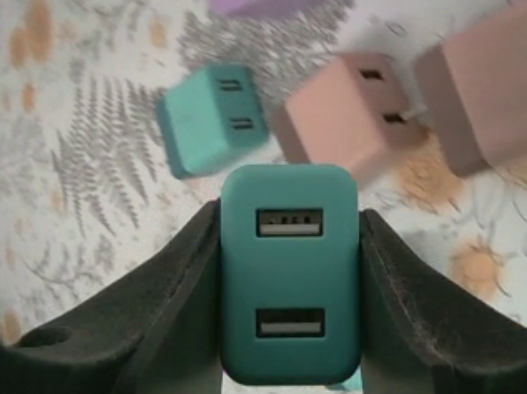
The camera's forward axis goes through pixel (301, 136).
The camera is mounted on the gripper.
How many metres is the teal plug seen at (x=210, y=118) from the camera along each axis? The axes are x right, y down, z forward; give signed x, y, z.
(-0.039, -0.008, 0.279)
